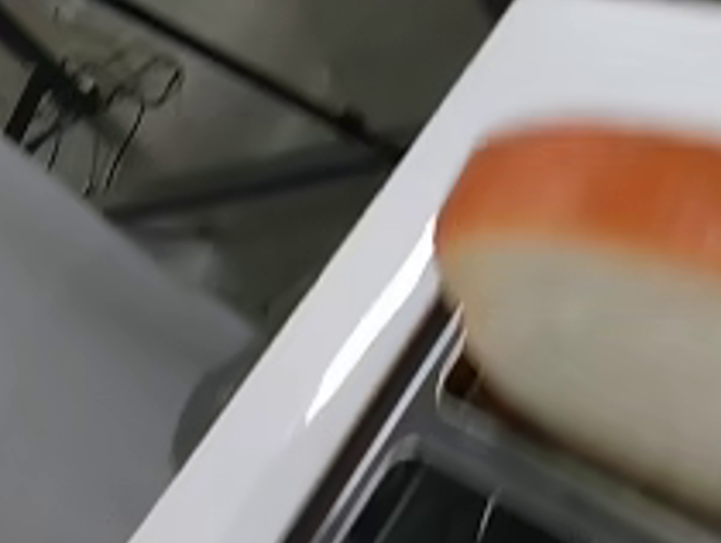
[request] Camera-to-spot at pixel (66, 517) range? (in metres)
[reply] About 1.25m
[request] The spot at pixel (29, 118): how much farther than the spot at pixel (317, 472)? (in metres)
[reply] About 2.47m
[request] What's the range from the camera to the spot at pixel (12, 225)? (in metres)
[reply] About 1.39m
[request] Find the difference in distance from the camera, the spot at pixel (156, 101) versus the spot at pixel (77, 524). (in metres)
[reply] About 1.33m
[request] Is the separation between the spot at pixel (108, 321) and the camera under 3.1m? Write 1 for yes and 0 for no.
[reply] 1
[request] Using depth, how far is the spot at pixel (317, 472) from the spot at pixel (12, 225)? (in metres)
[reply] About 1.25m
